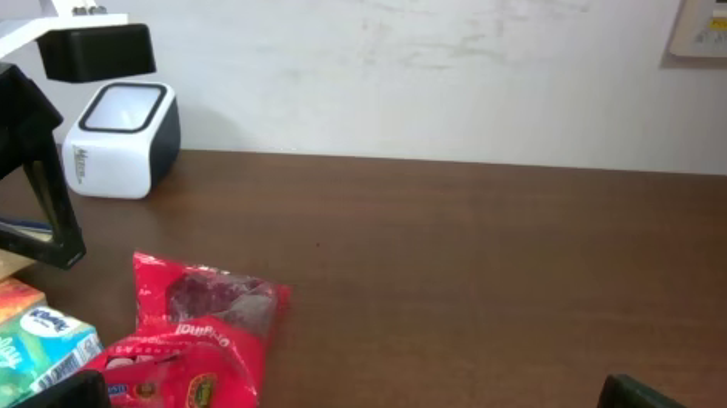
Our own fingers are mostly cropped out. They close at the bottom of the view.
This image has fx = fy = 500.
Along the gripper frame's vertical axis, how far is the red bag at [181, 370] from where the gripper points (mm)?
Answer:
You'd move 118 mm down.
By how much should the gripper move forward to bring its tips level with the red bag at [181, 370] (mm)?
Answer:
That'd be 139 mm.
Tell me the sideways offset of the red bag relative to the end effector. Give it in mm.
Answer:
Should be 93 mm to the left.
